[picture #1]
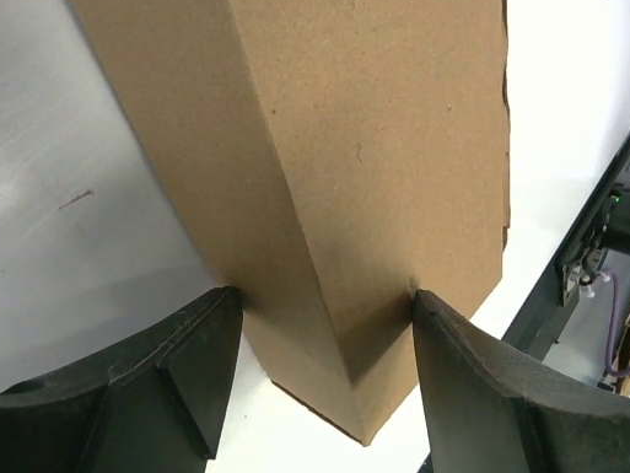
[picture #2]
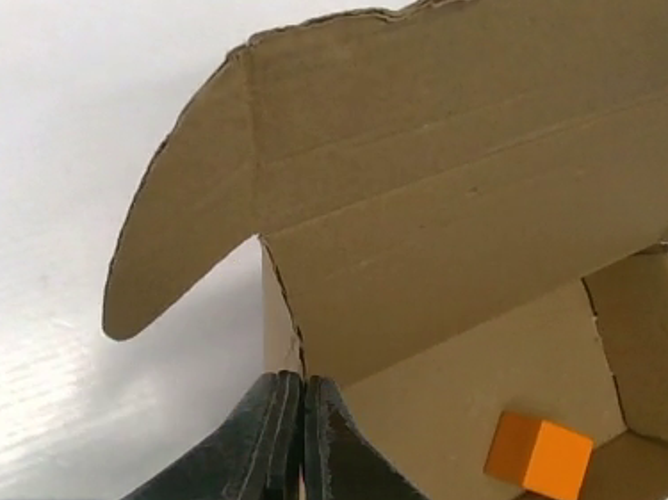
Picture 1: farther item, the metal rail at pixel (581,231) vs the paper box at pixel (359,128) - the metal rail
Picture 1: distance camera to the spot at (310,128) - 0.093 m
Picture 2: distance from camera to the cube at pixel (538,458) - 0.275 m
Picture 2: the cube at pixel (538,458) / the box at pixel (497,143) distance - 0.167 m
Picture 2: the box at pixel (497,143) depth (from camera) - 0.154 m
